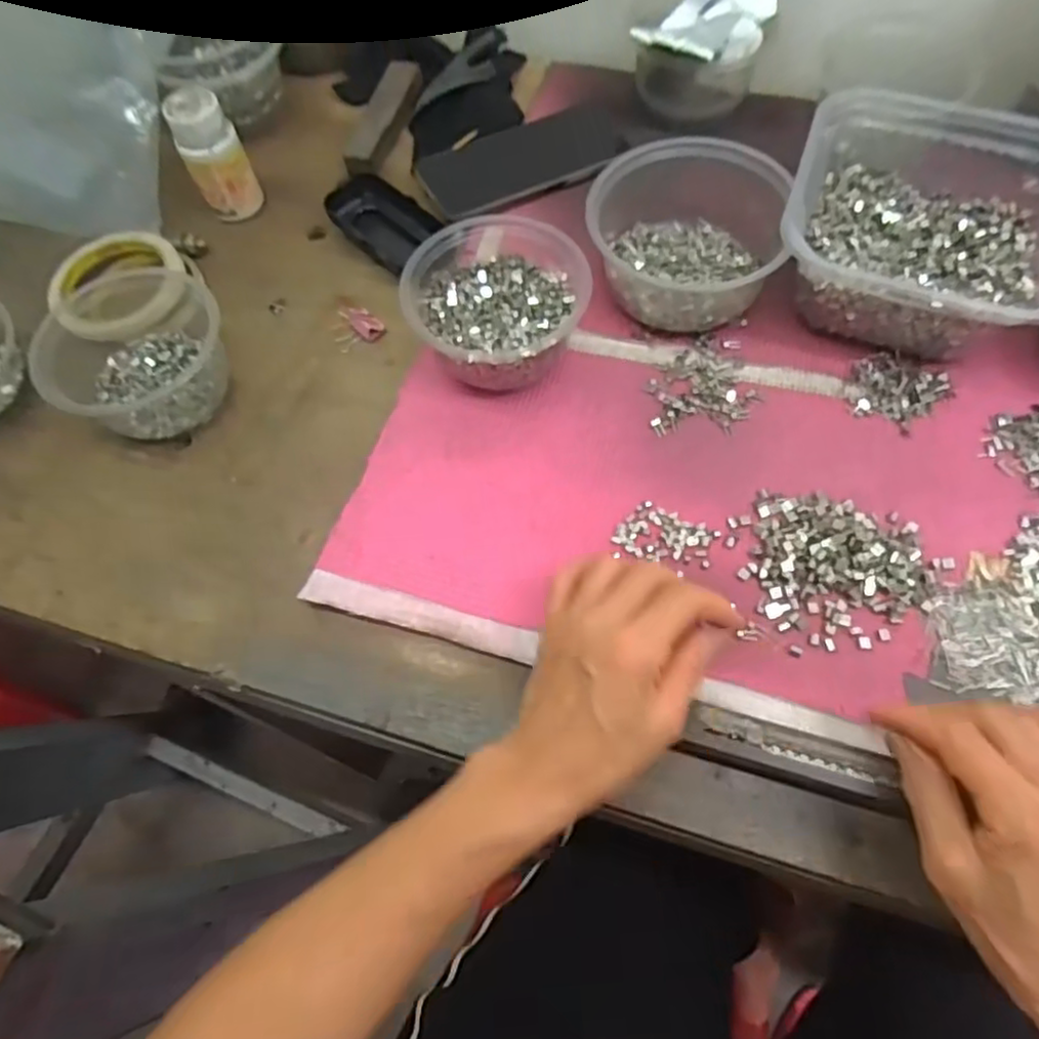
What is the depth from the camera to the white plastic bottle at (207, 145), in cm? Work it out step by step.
Edges: (181, 86), (247, 220)
Physical size across the line of sight ≈ 11.5 cm
Size in pixels = √((247 - 181)² + (220 - 86)²) = 149 px
Focal length ≈ 700 px
Depth = focal length · physical size / size in pixels = 700 · 11.5 / 149 = 54.0 cm
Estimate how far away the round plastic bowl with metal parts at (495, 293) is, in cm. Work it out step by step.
Edges: (399, 294), (592, 294)
Physical size across the line of sight ≈ 12.8 cm
Size in pixels = 592 - 399 = 193 px
Depth = focal length · physical size / size in pixels = 700 · 12.8 / 193 = 46.4 cm
